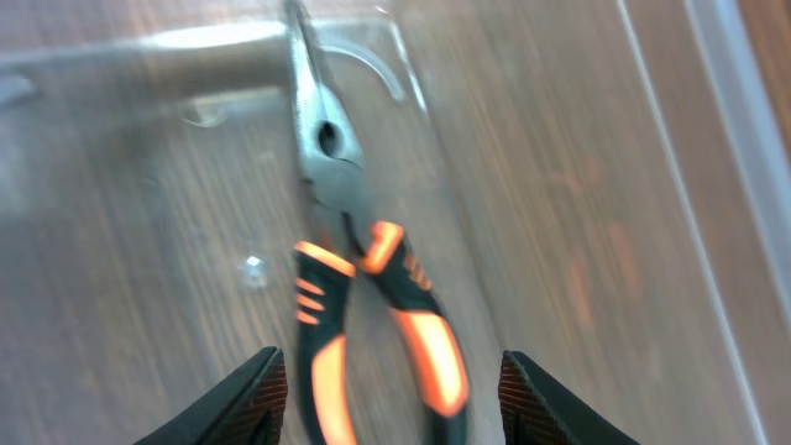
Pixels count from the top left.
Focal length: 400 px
Please check if the fingers are aligned to the pliers within 0.04 meters. Answer in JSON.
Answer:
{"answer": true}
What's the range from the camera to the pliers? Report lengths in metres. Answer in JSON.
Answer:
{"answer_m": 0.141}
